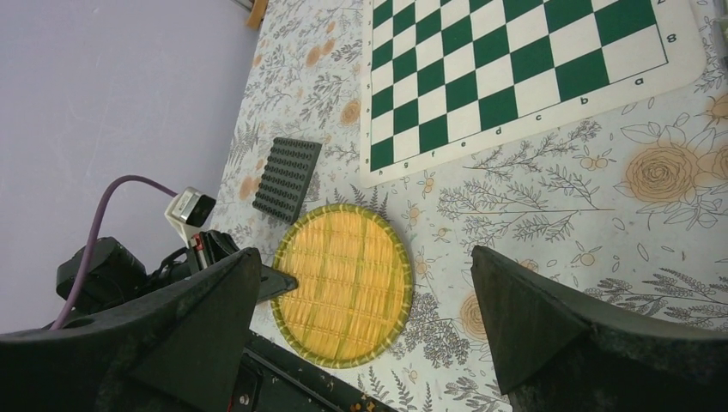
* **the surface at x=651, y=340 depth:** 5.5 centimeters
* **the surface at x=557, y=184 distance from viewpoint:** 30.4 centimeters
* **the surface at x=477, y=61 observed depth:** 38.8 centimeters
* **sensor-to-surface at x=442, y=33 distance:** 43.3 centimeters
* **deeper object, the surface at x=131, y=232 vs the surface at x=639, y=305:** the surface at x=131, y=232
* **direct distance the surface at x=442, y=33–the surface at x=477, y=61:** 7.3 centimeters
